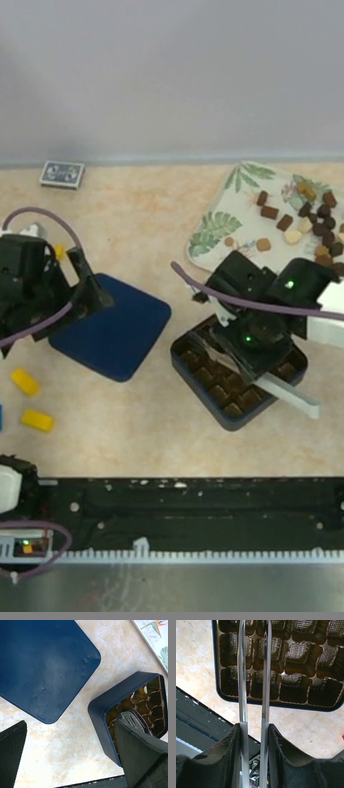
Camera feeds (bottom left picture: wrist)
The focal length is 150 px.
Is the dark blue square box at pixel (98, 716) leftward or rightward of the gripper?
Right for the dark blue square box at pixel (98, 716).
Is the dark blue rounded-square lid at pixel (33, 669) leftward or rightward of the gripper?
Left for the dark blue rounded-square lid at pixel (33, 669).
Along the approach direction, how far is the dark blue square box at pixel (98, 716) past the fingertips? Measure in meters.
0.101 meters forward.
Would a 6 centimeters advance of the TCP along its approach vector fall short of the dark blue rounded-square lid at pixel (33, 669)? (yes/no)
Yes
